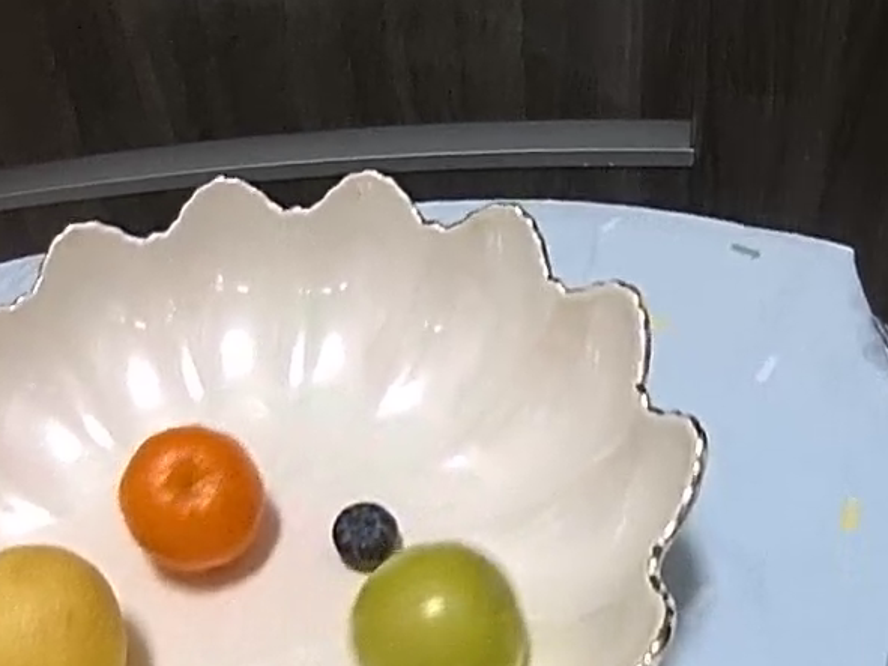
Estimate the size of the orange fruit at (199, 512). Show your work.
Real size ≈ 4.7 cm
Endpoints: (159, 431), (226, 566)
Apparent size = sqrt((226 - 159)^2 + (566 - 431)^2) = 151 px
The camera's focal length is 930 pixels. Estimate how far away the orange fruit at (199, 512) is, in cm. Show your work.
Depth = focal length * real size / apparent size = 930 * 4.7 / 151 = 28.9 cm
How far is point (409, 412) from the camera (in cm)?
33.0
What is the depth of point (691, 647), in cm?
26.9
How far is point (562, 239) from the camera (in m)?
0.414
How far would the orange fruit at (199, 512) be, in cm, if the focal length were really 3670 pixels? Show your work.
Depth = focal length * real size / apparent size = 3670 * 4.7 / 151 = 114.2 cm
